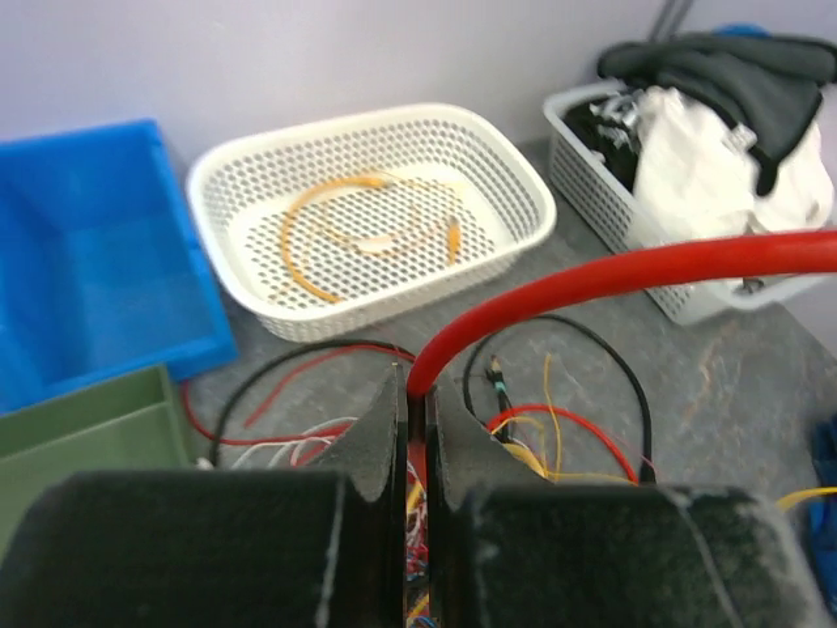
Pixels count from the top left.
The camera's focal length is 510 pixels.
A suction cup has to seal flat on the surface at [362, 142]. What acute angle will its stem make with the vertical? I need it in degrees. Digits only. 79
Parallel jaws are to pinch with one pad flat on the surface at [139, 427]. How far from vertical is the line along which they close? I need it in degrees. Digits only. 1
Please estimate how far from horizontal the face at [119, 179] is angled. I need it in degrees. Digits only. 89
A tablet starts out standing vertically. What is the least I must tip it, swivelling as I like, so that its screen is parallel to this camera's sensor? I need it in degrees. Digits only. 55
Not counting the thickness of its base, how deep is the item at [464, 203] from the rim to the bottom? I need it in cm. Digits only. 8.1
